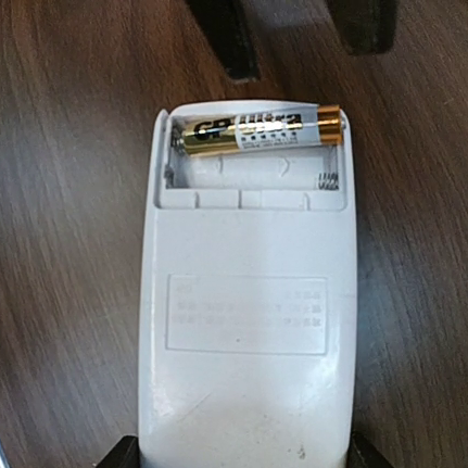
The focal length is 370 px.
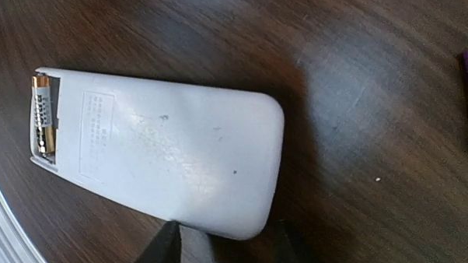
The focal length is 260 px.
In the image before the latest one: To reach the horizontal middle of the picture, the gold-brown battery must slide left.
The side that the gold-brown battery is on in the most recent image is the left.
